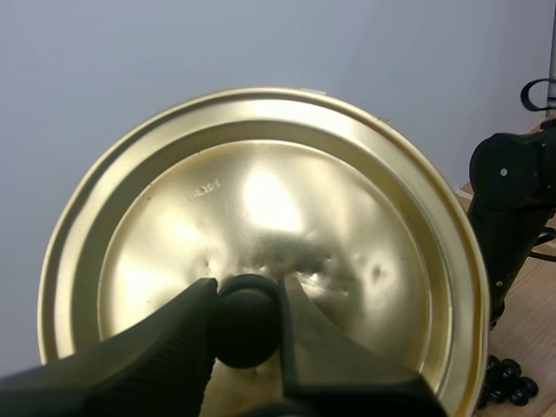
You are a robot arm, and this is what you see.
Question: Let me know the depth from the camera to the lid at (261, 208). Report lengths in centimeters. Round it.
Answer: Looks like 14 centimeters.

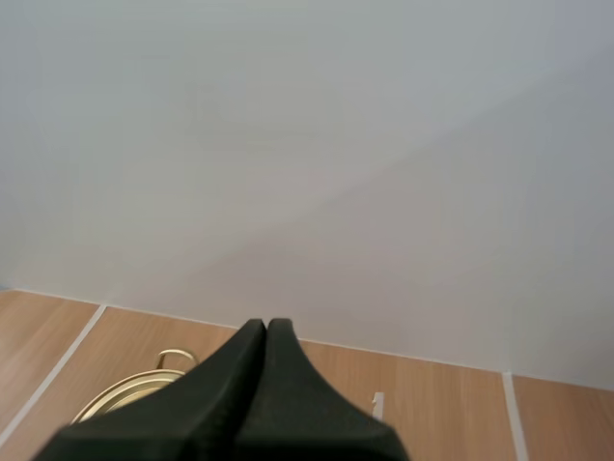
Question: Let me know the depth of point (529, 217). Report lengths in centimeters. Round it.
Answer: Looks like 34 centimeters.

